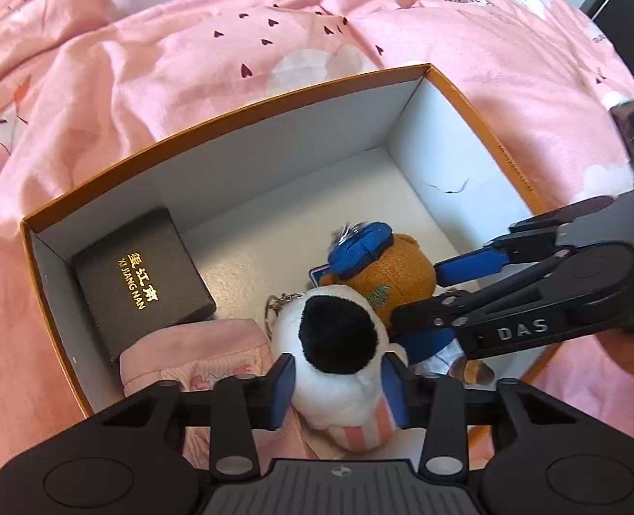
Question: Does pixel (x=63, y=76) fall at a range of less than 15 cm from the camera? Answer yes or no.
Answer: No.

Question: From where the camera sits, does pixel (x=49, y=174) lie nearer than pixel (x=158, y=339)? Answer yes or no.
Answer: No.

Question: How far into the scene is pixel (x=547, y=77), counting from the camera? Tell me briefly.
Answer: About 28.0 cm.

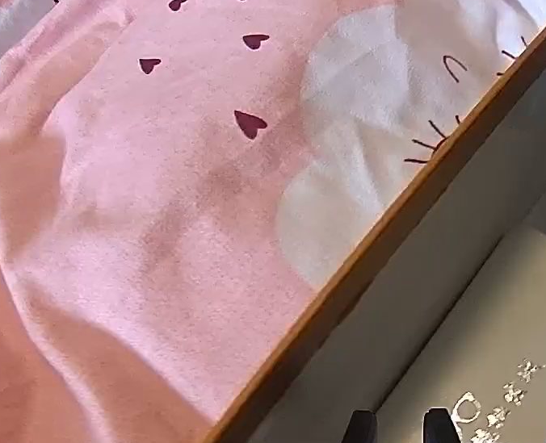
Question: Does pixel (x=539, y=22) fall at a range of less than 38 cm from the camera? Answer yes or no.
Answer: Yes.

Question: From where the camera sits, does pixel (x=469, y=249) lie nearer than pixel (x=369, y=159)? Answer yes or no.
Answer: Yes.

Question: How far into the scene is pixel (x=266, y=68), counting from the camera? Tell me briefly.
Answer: About 24.8 cm.

